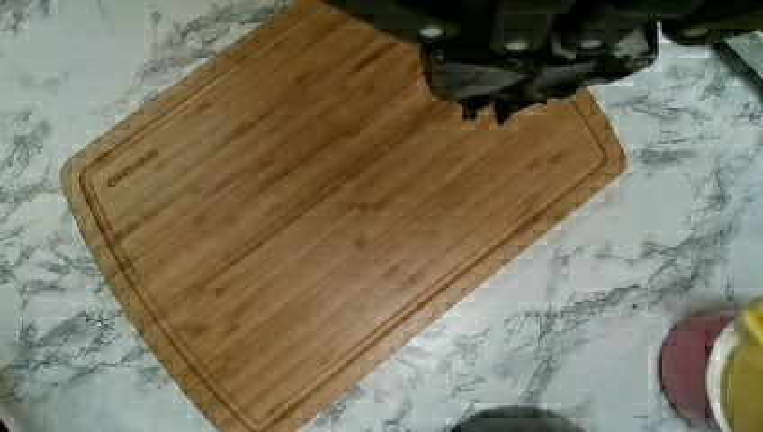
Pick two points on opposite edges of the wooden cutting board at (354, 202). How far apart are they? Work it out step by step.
Actual span ≈ 29.2 cm
Edge pixels: (232, 47), (442, 313)
Span in the image = √((442 - 232)² + (313 - 47)²) = 339 px
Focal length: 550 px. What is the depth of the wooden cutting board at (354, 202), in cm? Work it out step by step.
Distance from the camera = focal length × actual span / span in the image = 550 × 29.2 / 339 = 47.4 cm
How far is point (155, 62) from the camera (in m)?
0.504
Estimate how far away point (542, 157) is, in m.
0.471
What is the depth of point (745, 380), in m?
0.353
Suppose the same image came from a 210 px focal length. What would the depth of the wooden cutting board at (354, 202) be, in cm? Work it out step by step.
Distance from the camera = focal length × actual span / span in the image = 210 × 29.2 / 339 = 18.1 cm
